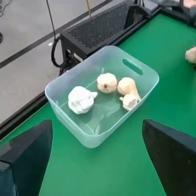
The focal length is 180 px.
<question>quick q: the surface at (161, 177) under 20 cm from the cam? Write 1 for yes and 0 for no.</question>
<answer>1</answer>
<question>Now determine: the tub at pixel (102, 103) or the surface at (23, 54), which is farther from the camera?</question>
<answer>The surface at (23, 54).</answer>
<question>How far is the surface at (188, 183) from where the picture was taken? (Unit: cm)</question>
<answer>7.1 cm.</answer>
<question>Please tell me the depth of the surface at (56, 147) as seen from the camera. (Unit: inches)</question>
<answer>13.5 in.</answer>
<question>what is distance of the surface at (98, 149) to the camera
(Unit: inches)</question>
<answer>13.7 in.</answer>
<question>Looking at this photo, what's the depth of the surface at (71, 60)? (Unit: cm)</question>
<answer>105.2 cm.</answer>
